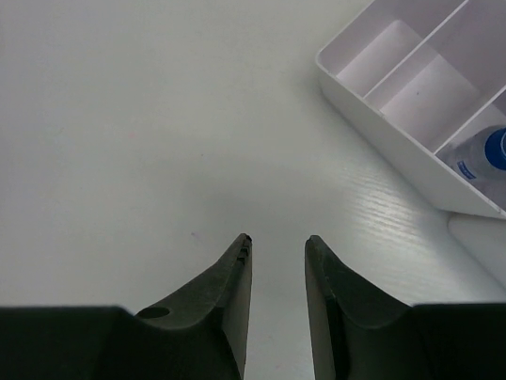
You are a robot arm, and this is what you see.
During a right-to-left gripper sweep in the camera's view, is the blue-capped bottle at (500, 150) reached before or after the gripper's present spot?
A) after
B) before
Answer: B)
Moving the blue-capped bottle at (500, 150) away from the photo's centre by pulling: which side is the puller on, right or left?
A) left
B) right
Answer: B)
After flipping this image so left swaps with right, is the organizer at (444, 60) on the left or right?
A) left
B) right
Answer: A)
